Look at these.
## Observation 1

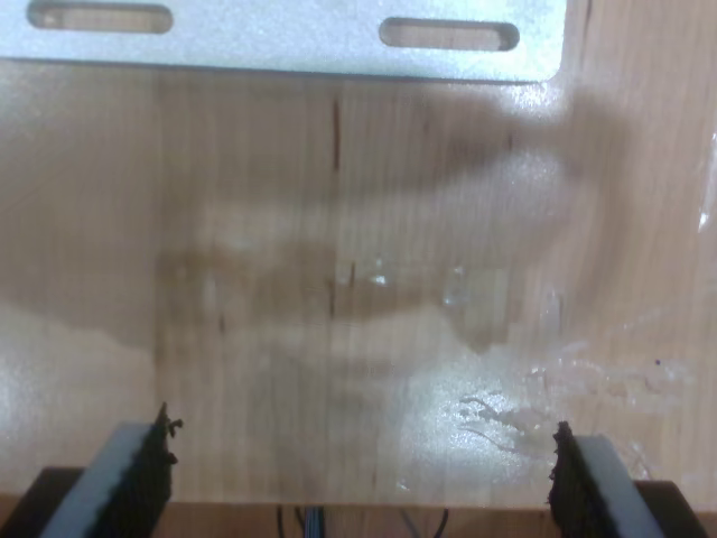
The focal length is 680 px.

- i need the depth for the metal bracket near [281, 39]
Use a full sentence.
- The distance from the camera to the metal bracket near [281, 39] is 15.0 centimetres.
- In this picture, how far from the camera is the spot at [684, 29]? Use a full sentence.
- From the lens, the spot at [684, 29] is about 15.7 centimetres away.
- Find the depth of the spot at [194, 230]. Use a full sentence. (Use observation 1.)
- Looking through the camera, the spot at [194, 230] is about 16.1 centimetres away.
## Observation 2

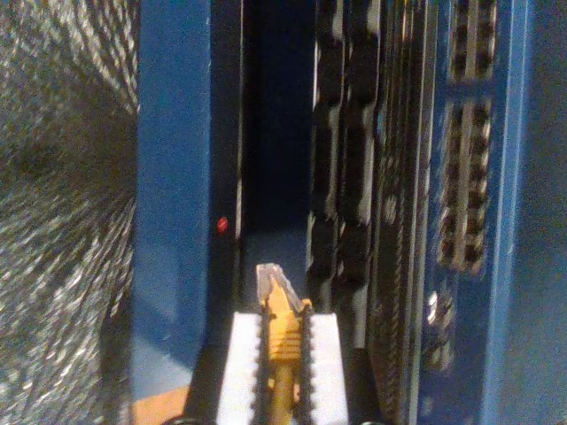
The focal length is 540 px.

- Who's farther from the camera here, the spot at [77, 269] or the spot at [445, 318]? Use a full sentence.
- From the camera's viewpoint, the farther of the spot at [77, 269] and the spot at [445, 318] is the spot at [77, 269].
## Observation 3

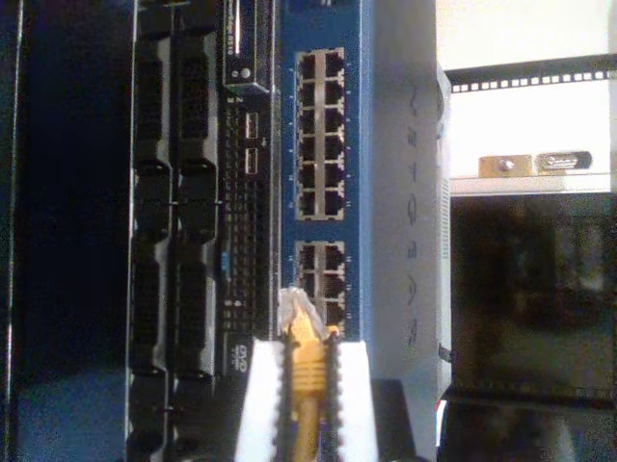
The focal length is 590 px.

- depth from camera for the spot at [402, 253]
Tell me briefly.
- The spot at [402, 253] sits 37.0 centimetres from the camera.
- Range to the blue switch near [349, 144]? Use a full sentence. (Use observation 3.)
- Looking through the camera, the blue switch near [349, 144] is about 29.2 centimetres away.
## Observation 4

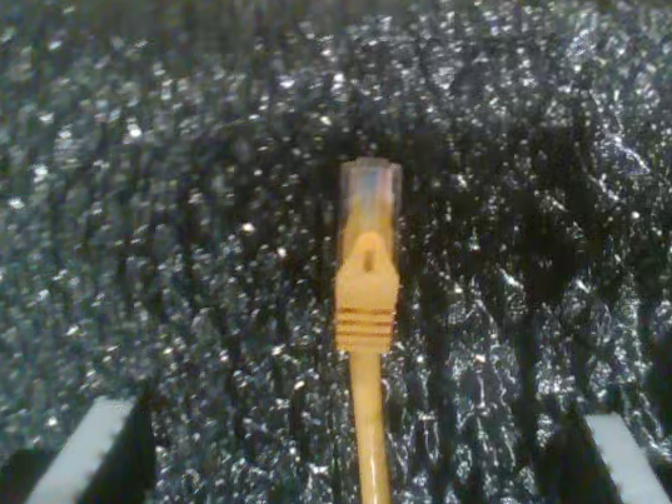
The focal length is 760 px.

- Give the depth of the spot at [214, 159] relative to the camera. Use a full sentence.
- In this image, the depth of the spot at [214, 159] is roughly 15.3 centimetres.
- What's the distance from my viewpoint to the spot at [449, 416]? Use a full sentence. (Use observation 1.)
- From where the picture was taken, the spot at [449, 416] is about 17.4 centimetres away.
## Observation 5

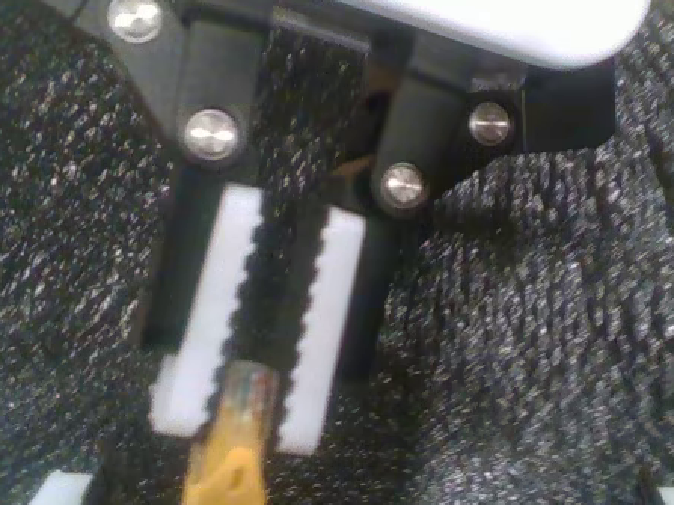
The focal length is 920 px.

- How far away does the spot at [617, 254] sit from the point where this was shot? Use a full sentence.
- The range from the camera to the spot at [617, 254] is 41.9 centimetres.
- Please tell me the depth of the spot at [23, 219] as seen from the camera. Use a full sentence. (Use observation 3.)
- By my estimate, the spot at [23, 219] is 36.4 centimetres from the camera.
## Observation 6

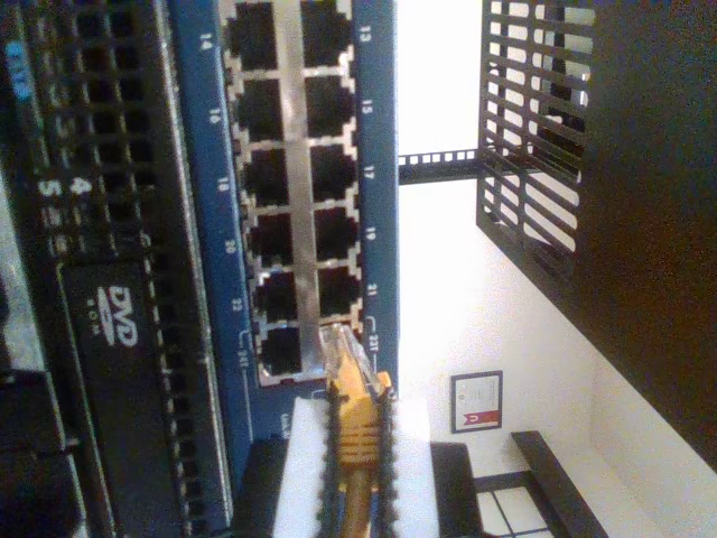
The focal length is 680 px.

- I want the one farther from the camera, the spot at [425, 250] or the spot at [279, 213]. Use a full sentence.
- Comparing the spot at [279, 213] and the spot at [425, 250], the more distant object is the spot at [425, 250].
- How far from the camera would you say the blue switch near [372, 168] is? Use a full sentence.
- The blue switch near [372, 168] has a depth from the camera of 14.6 centimetres.
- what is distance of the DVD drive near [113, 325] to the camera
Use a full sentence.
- The camera sees the DVD drive near [113, 325] at a depth of 13.7 centimetres.
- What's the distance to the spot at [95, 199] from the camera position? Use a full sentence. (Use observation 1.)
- The estimated depth of the spot at [95, 199] from the camera is 15.9 centimetres.
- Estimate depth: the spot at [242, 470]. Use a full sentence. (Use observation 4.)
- Seen from the camera, the spot at [242, 470] lies at a depth of 17.5 centimetres.
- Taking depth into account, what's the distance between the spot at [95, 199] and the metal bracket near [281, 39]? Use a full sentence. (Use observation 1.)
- The vector from the spot at [95, 199] to the metal bracket near [281, 39] has a length of 5.6 centimetres.
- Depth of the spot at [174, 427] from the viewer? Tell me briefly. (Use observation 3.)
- The scene depth at the spot at [174, 427] is 30.7 centimetres.
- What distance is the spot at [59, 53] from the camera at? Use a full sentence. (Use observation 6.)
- The camera is separated from the spot at [59, 53] by 11.6 centimetres.
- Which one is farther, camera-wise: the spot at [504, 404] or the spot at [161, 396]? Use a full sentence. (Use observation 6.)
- Between the spot at [161, 396] and the spot at [504, 404], the one that lies farther from the camera is the spot at [504, 404].
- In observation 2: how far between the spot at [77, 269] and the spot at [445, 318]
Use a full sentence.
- As the crow flies, the spot at [77, 269] to the spot at [445, 318] is 24.1 centimetres.
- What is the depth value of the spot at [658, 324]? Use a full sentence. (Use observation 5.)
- Measured from the camera, the spot at [658, 324] is 41.4 centimetres away.
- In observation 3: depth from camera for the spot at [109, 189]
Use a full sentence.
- The photo places the spot at [109, 189] at a depth of 33.3 centimetres.
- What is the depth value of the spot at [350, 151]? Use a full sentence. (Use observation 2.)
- The z-distance from the camera to the spot at [350, 151] is 33.1 centimetres.
